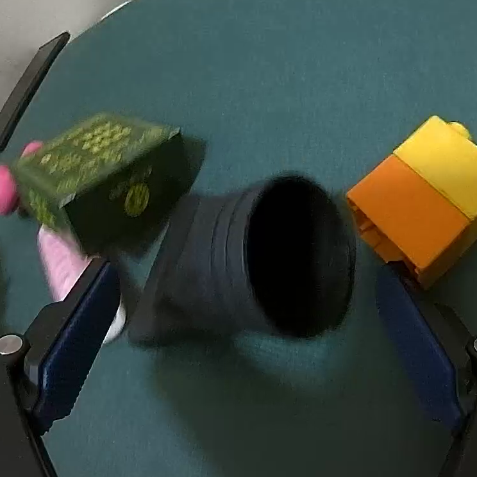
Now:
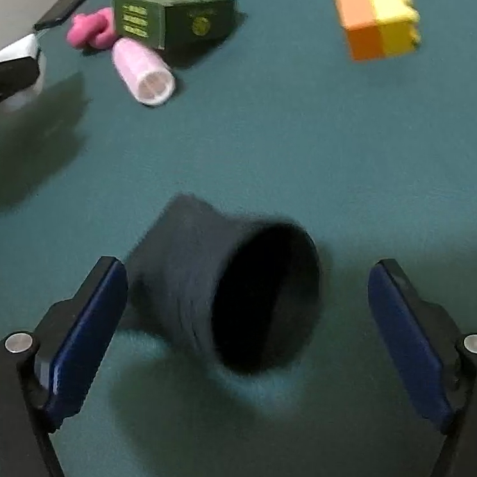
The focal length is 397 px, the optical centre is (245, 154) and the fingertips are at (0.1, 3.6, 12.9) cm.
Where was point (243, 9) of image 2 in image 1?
[202, 132]
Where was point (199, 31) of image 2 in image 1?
[134, 209]
